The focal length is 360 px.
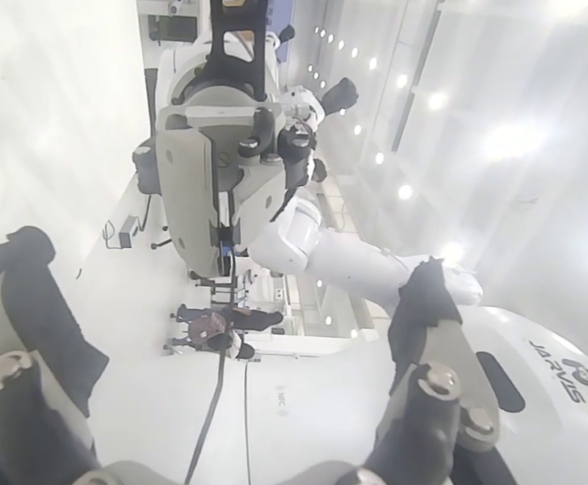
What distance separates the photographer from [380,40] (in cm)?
642.6

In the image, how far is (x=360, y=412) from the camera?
39.8 cm

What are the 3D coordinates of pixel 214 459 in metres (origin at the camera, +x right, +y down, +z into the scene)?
(-0.087, 0.231, 0.365)

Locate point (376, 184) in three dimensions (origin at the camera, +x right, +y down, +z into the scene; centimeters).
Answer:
(134.5, -97.9, 658.3)

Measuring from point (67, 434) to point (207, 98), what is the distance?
187 millimetres

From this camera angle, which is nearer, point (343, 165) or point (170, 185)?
point (170, 185)

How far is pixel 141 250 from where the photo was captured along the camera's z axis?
296.4cm

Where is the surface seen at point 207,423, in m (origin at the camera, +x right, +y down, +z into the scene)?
(-0.100, 0.205, 0.387)

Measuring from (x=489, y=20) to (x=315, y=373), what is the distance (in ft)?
18.844

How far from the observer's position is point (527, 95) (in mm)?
4553

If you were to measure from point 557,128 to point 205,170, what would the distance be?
201.42 inches

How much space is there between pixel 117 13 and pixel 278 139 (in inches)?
20.56

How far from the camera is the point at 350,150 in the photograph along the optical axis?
6948 millimetres

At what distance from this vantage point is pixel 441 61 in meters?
5.486

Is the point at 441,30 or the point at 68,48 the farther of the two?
the point at 441,30

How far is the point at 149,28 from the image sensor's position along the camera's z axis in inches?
87.65

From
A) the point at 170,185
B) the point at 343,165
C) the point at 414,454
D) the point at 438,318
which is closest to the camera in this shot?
the point at 414,454

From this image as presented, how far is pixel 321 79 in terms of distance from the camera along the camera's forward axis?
6639mm

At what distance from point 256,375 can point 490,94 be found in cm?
541.4

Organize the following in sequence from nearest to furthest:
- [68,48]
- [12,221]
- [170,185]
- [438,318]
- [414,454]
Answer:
1. [414,454]
2. [438,318]
3. [170,185]
4. [12,221]
5. [68,48]

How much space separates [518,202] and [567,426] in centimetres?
490.2

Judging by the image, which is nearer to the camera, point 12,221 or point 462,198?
point 12,221

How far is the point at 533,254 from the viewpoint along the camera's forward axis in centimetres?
453.6
